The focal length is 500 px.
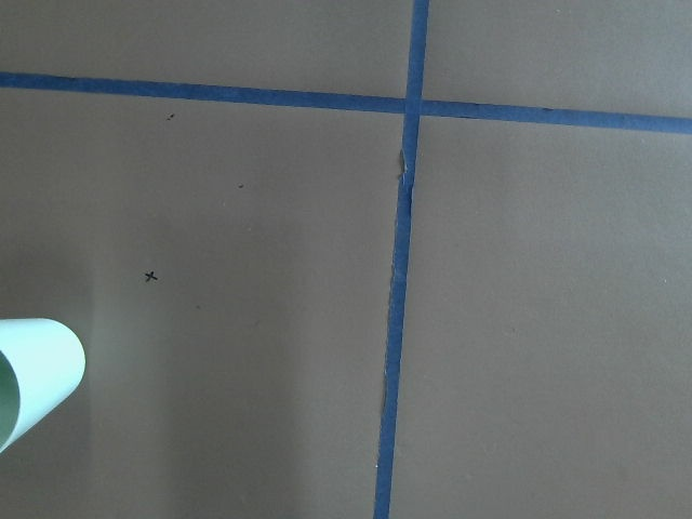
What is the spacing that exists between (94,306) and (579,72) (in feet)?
1.156

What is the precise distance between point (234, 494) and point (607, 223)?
0.306 m

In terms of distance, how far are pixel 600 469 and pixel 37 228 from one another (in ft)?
1.334

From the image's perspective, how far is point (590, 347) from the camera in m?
0.330

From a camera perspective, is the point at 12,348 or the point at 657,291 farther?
the point at 657,291

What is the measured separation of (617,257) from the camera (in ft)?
1.076

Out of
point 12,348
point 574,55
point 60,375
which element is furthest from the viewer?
point 574,55

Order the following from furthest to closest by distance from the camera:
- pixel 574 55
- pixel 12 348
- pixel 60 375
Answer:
pixel 574 55 > pixel 60 375 > pixel 12 348

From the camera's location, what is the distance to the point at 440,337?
0.330m

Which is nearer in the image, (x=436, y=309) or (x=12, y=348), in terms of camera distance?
(x=12, y=348)

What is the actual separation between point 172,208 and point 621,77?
305mm

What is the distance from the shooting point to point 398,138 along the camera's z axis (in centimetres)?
32.6

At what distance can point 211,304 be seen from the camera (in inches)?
13.01

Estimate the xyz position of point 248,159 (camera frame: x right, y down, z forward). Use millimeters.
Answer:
(-65, -64, 327)

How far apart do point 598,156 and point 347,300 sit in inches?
7.43

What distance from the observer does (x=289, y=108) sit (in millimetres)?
326

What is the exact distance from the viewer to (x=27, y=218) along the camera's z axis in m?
0.329

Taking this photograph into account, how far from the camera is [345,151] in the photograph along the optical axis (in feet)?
1.072

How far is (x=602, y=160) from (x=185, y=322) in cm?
29.4

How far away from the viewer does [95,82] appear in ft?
1.070

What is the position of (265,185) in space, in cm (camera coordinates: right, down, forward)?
(-5.4, -4.8, 32.8)

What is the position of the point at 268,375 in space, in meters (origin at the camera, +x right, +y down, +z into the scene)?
(-0.052, 0.078, 0.332)

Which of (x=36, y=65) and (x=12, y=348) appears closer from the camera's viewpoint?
(x=12, y=348)
